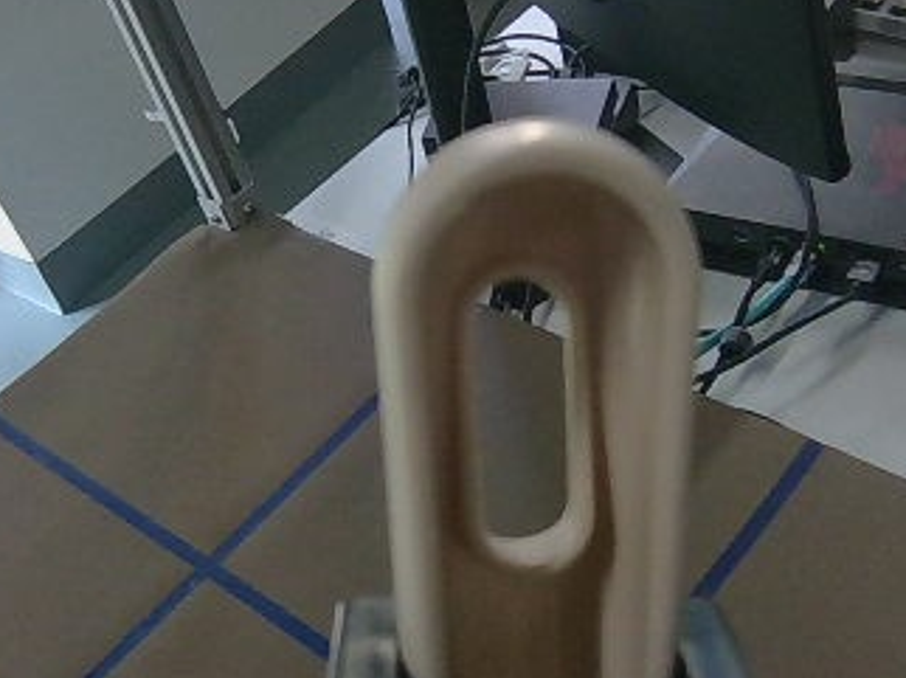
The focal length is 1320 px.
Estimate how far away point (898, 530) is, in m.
0.629
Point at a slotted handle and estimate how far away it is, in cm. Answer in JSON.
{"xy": [536, 637], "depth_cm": 13.6}
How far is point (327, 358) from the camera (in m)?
0.817
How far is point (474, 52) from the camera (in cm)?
81.9
